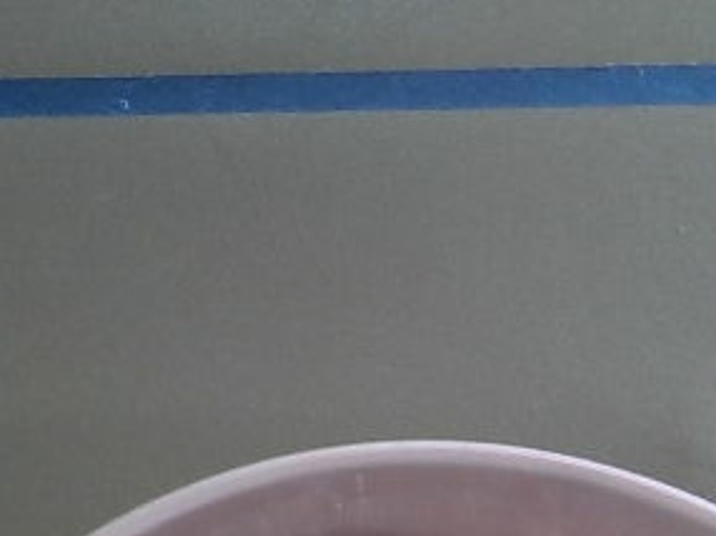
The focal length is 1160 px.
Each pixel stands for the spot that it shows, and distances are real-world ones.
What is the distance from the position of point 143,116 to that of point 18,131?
0.105 ft

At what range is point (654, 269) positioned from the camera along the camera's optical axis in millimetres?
296

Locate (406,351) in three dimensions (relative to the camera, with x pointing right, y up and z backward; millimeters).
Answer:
(12, -21, -286)

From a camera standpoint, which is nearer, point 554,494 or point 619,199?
point 554,494

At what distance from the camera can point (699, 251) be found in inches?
11.71

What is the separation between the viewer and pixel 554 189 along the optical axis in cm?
29.8

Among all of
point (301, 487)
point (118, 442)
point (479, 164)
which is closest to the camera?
point (301, 487)

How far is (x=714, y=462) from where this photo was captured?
11.30 inches

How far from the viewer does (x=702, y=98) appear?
30.6 centimetres

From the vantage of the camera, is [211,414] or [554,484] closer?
[554,484]

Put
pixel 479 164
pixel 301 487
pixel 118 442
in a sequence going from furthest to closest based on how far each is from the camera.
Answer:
1. pixel 479 164
2. pixel 118 442
3. pixel 301 487

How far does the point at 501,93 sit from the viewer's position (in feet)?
0.990

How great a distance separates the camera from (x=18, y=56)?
0.293 m

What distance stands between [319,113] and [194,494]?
142 millimetres

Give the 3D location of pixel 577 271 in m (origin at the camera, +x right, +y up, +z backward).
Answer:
(0.053, -0.001, -0.294)

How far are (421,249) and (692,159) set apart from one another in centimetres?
7.1

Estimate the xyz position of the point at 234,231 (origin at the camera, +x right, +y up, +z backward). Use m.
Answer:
(-0.031, 0.009, -0.289)

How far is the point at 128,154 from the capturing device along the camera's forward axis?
0.953ft

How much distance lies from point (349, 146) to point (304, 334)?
4.9 centimetres

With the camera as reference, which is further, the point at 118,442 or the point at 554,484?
the point at 118,442

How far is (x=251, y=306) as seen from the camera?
285 millimetres

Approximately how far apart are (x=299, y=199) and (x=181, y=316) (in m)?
0.042

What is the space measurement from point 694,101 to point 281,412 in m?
0.129
